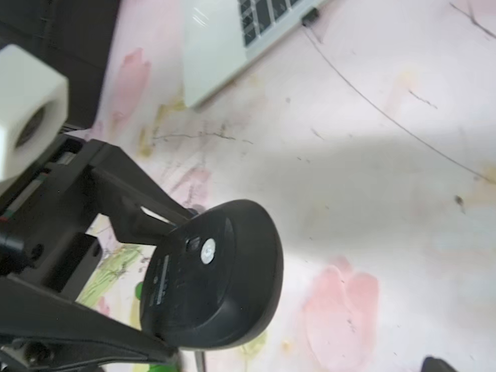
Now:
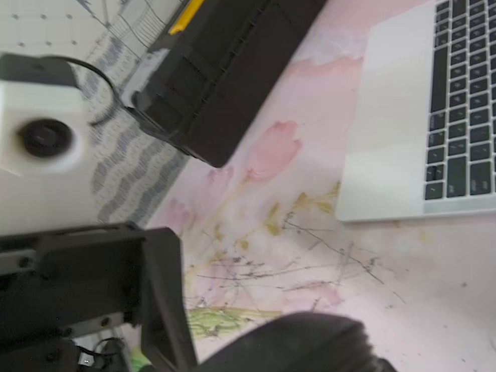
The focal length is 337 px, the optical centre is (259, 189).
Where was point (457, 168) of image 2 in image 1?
[262, 6]
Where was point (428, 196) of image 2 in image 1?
[247, 43]
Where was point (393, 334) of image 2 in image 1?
[249, 174]
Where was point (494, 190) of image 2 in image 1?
[289, 7]
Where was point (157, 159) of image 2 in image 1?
hidden
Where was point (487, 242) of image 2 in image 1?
[296, 55]
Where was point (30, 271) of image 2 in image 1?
moved
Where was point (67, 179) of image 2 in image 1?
moved
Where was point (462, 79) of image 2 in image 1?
out of view
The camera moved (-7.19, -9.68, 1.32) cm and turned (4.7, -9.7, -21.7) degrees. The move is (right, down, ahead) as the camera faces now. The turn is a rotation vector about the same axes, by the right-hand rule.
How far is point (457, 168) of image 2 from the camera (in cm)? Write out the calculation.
Match in image 1: (262, 6)
Lens distortion: small, but non-square pixels can throw off triangulation
Depth by eye ≈ 31.2 cm
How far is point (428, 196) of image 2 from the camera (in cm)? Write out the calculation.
Match in image 1: (247, 43)
Lens distortion: small, but non-square pixels can throw off triangulation
Depth by eye ≈ 31.7 cm
